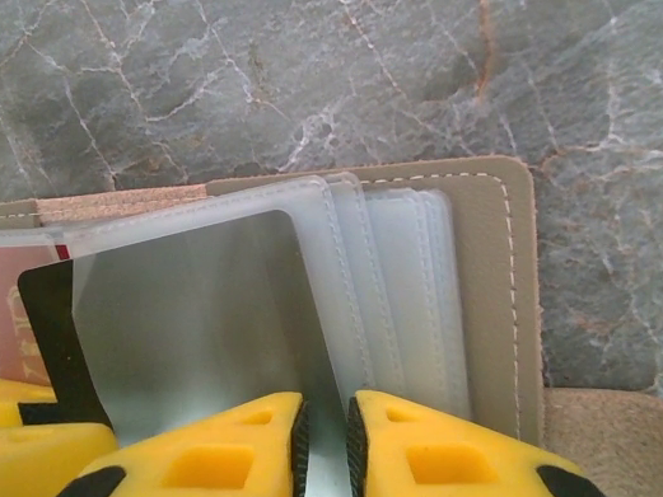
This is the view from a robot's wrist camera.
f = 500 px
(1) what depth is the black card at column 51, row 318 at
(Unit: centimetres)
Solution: The photo places the black card at column 51, row 318 at a depth of 9.8 cm.
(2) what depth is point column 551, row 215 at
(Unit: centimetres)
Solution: Measured from the camera, point column 551, row 215 is 8.0 cm away.
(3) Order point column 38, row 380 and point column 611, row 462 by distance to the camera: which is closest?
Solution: Comparing how far point column 38, row 380 and point column 611, row 462 are from the camera, the nearer is point column 611, row 462.
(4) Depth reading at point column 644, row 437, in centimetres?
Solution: Relative to the camera, point column 644, row 437 sits at a depth of 8.1 cm.
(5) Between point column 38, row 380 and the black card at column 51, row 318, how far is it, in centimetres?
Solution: The distance separating the black card at column 51, row 318 and point column 38, row 380 is roughly 1.9 cm.
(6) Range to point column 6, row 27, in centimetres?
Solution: Point column 6, row 27 lies at roughly 10.4 cm from the camera.
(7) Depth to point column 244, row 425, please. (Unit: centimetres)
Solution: The range from the camera to point column 244, row 425 is 7.6 cm.
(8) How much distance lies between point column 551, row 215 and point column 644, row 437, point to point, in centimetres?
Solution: distance from point column 551, row 215 to point column 644, row 437 is roughly 3.9 cm
